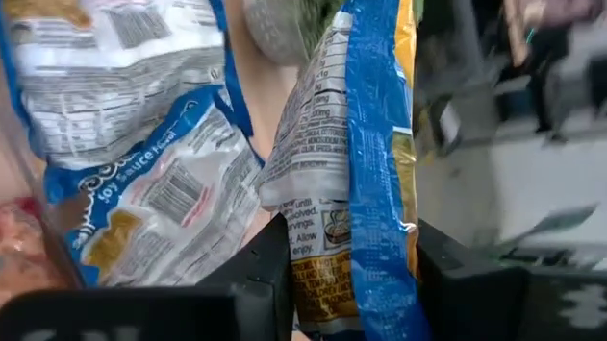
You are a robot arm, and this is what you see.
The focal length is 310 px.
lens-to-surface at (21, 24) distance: 0.138m
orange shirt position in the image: not in this picture
